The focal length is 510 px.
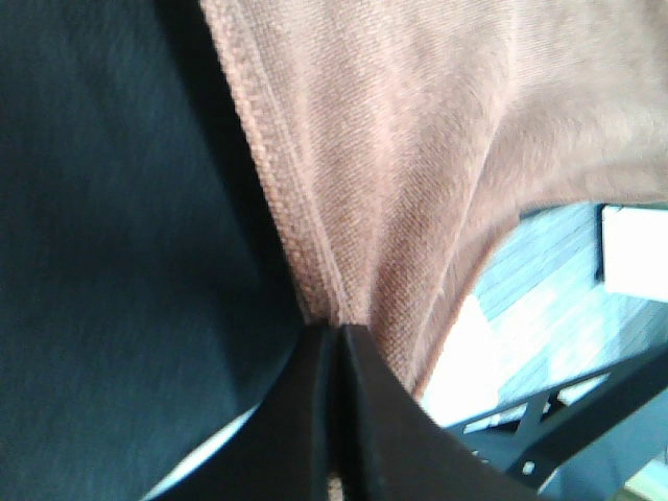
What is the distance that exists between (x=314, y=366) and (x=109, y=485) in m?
0.06

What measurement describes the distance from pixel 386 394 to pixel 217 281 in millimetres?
59

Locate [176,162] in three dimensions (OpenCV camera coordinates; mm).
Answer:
(-36, -15, 119)

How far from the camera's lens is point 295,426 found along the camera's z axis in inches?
3.01

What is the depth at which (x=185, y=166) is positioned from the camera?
0.12 m

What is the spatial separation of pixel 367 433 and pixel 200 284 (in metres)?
0.07

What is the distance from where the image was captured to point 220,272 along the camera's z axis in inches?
5.10

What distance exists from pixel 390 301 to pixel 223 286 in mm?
50

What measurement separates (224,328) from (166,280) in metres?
0.02

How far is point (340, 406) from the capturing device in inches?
3.96

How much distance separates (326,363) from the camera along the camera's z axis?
3.83 inches

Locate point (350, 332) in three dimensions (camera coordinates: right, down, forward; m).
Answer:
(0.004, 0.022, 0.110)

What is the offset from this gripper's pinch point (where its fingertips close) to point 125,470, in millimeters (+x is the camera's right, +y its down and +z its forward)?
(-48, 25, 0)

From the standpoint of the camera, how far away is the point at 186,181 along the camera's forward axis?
0.398 feet

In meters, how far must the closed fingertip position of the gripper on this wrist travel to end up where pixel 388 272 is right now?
0.04

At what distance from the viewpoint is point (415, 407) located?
8.3 centimetres

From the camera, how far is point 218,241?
128 millimetres

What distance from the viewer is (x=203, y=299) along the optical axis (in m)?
0.13

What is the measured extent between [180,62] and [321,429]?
85mm

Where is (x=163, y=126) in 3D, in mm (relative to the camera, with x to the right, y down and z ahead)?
(-38, -23, 117)
